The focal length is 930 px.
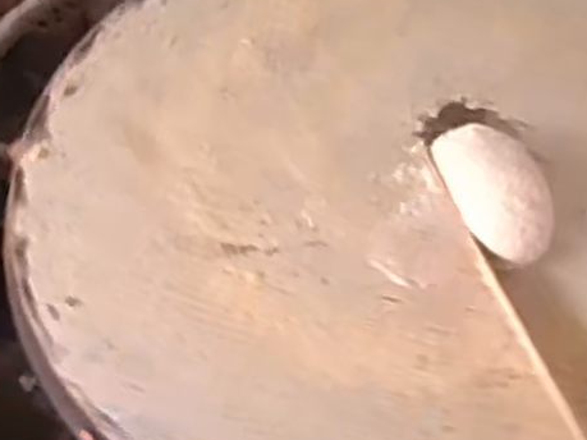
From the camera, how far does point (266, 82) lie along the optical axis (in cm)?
78.9

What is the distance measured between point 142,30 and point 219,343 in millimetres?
328

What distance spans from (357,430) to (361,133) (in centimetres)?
25.7

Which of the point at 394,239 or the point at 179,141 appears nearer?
the point at 394,239

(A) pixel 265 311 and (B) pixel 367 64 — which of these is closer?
(A) pixel 265 311

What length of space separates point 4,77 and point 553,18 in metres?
0.71

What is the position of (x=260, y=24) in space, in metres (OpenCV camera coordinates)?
(-0.027, -0.169, 0.827)

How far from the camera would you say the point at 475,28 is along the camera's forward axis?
822 mm

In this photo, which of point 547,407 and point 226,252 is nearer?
point 547,407

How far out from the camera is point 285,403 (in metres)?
0.60

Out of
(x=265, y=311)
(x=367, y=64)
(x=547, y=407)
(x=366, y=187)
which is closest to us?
(x=547, y=407)

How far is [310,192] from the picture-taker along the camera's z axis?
715mm

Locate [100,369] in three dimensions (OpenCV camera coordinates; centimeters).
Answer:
(-12.4, 9.8, 61.7)

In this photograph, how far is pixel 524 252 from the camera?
0.63 meters

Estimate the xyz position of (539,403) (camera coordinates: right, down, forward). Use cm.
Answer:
(16.0, 12.0, 58.5)

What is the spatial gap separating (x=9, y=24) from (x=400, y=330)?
0.45m

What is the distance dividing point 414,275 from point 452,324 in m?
0.05

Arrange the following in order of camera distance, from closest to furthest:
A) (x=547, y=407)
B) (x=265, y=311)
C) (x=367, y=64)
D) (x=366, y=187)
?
(x=547, y=407) → (x=265, y=311) → (x=366, y=187) → (x=367, y=64)

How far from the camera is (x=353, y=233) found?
2.246 ft

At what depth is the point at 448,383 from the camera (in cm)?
60.8

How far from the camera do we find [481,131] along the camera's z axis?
26.95 inches

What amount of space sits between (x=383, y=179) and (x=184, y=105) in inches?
7.03

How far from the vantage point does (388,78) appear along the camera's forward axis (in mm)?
779
